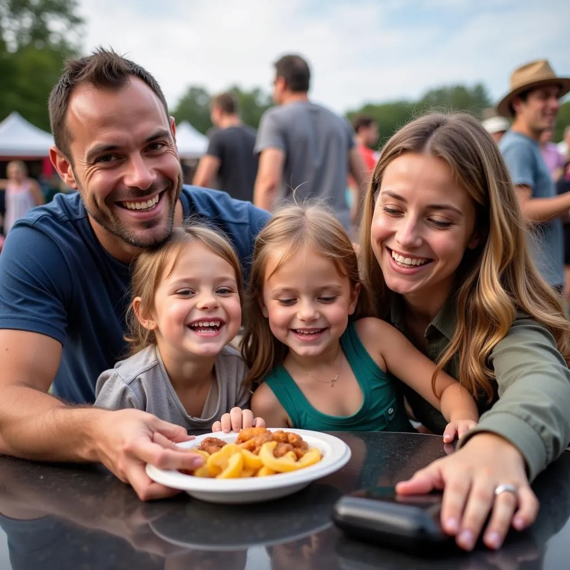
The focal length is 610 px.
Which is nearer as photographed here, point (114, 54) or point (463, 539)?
point (463, 539)

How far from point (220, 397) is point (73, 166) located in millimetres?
1110

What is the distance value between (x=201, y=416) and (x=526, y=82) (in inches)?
138

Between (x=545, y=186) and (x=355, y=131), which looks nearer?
(x=545, y=186)

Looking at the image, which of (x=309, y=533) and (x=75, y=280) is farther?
(x=75, y=280)

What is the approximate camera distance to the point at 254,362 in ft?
7.56

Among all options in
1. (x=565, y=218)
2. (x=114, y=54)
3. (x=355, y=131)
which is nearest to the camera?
(x=114, y=54)

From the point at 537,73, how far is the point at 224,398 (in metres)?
3.59

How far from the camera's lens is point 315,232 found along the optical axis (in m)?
2.21

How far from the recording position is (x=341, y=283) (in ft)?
7.10

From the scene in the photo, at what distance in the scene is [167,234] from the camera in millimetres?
2303

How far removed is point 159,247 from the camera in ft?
7.43

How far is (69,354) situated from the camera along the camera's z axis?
2.50 meters

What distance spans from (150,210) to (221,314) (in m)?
0.59

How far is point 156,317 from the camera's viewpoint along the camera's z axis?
2.19 metres

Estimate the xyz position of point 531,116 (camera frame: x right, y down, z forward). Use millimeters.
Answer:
(1723, -1176, 4289)

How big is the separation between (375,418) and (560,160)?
20.1 ft

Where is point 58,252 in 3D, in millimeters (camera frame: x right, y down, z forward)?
(-837, -118, 2268)

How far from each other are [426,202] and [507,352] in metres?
0.51

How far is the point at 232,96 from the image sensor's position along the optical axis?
274 inches

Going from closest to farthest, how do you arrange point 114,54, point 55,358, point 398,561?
point 398,561, point 55,358, point 114,54

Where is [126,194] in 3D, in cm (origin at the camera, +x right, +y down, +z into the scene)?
(-61, -35, 238)

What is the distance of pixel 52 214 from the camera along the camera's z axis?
2414 mm
